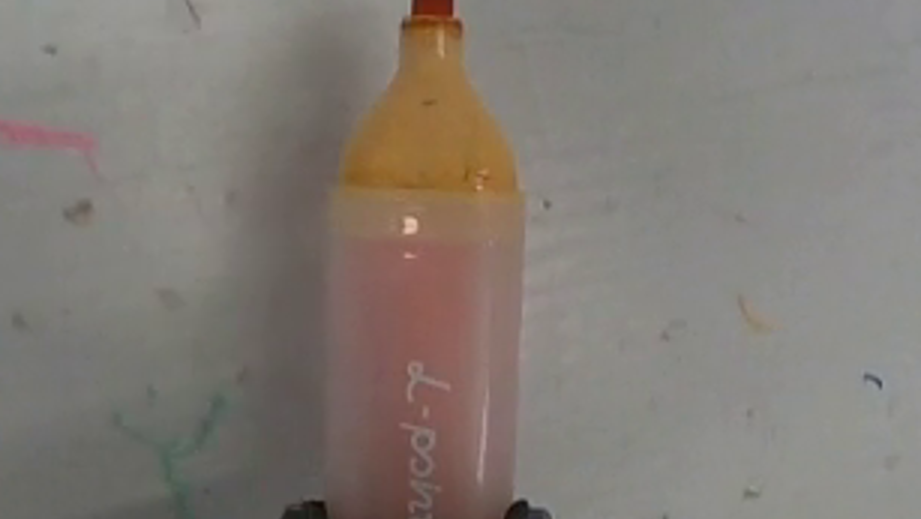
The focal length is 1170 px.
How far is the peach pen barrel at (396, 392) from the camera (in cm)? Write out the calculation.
Physical size ≈ 2.2 cm
Edges: (327, 390), (513, 396)
Size in pixels = √((513 - 327)² + (396 - 390)²) = 186 px
Distance from the camera = focal length × physical size / size in pixels = 1170 × 2.2 / 186 = 13.8 cm
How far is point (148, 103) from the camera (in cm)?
14.9
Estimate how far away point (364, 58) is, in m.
0.16
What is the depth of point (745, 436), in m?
0.20
